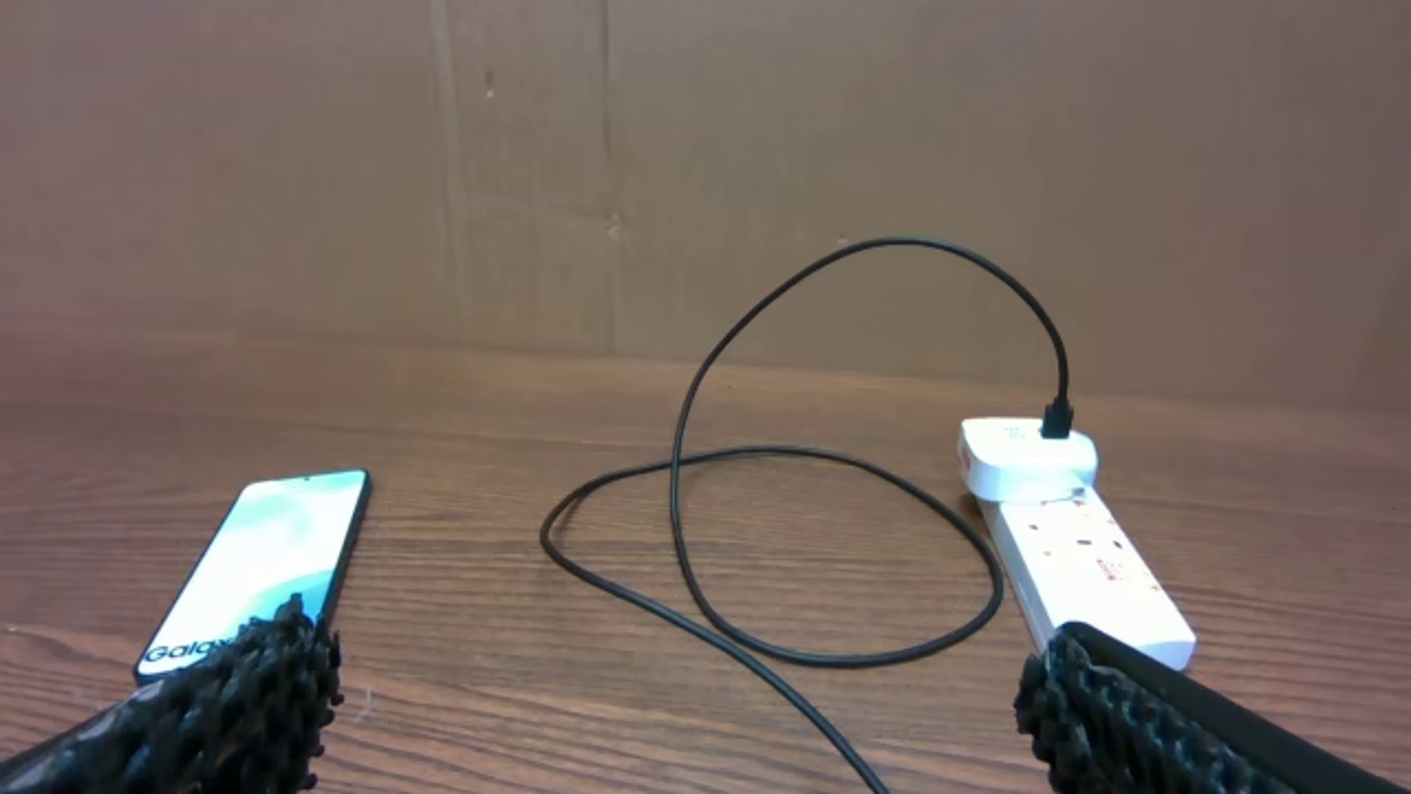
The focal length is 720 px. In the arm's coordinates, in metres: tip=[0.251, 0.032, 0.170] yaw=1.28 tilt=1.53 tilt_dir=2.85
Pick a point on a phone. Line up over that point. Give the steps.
Phone: at (276, 554)
Going straight down, the gripper lands: below the picture
Offset right in the picture: about -0.225 m
Offset up in the picture: about 0.231 m
Picture right, in the arm's axes = (cos(yaw), sin(yaw)) = (cos(1.28), sin(1.28)) = (0.287, 0.958)
Picture up, in the arm's axes = (-sin(yaw), cos(yaw)) = (-0.958, 0.287)
Move = offset right * picture right + offset up * picture up = -0.225 * (0.287, 0.958) + 0.231 * (-0.958, 0.287) = (-0.286, -0.149) m
New position = tip + move = (0.251, 0.032) + (-0.286, -0.149) = (-0.035, -0.117) m
Length of the move = sqrt((-0.286)^2 + (-0.149)^2) = 0.322 m
Lined up before the move (within 0.02 m)? 0.322 >= 0.02, so no
